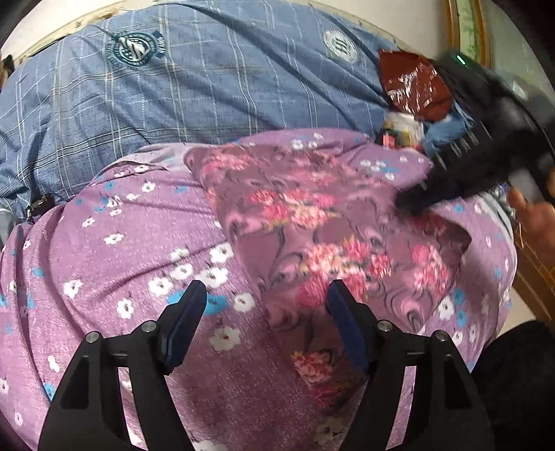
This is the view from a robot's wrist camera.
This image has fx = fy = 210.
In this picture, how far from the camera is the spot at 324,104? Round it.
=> Roughly 0.45m.
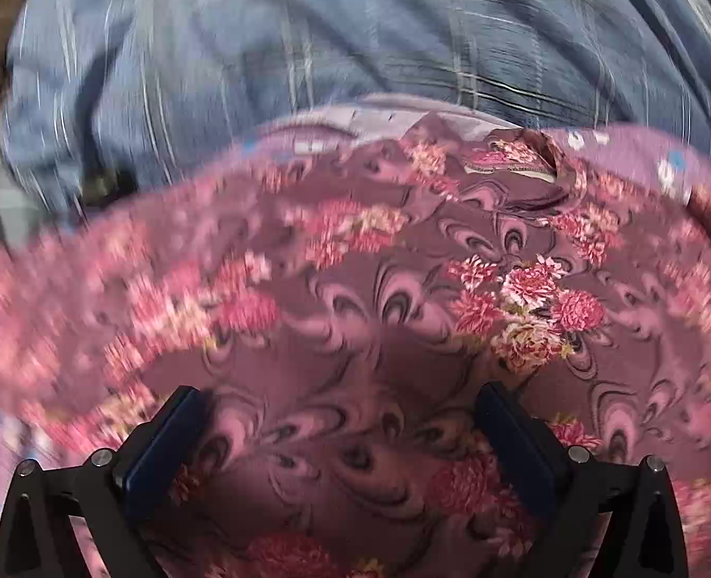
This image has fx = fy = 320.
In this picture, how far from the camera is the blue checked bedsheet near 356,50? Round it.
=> Roughly 0.22m.
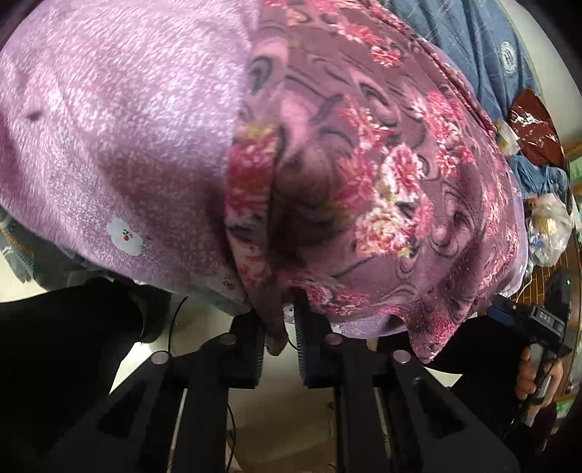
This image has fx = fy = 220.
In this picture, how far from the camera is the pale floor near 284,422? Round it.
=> Roughly 0.35m.
